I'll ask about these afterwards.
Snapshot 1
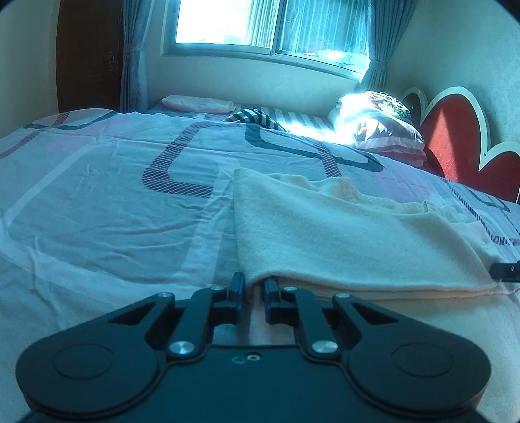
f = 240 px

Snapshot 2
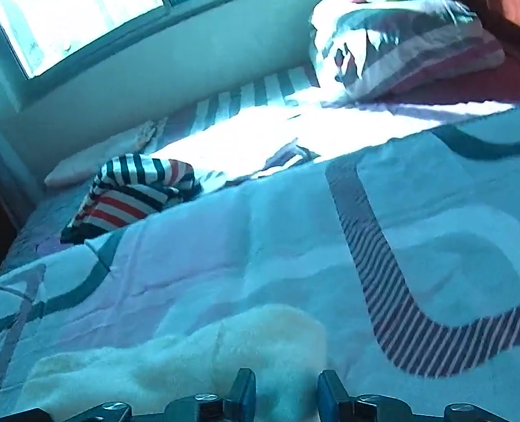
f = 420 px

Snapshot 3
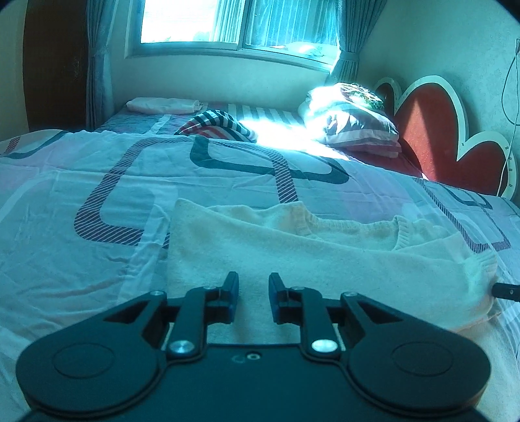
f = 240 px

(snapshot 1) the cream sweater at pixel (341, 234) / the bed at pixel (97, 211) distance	226 millimeters
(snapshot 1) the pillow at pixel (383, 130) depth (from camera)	1166 millimeters
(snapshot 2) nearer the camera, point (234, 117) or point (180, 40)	Point (234, 117)
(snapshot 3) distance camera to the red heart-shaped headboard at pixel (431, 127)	1081 millimeters
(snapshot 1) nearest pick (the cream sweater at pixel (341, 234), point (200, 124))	The cream sweater at pixel (341, 234)
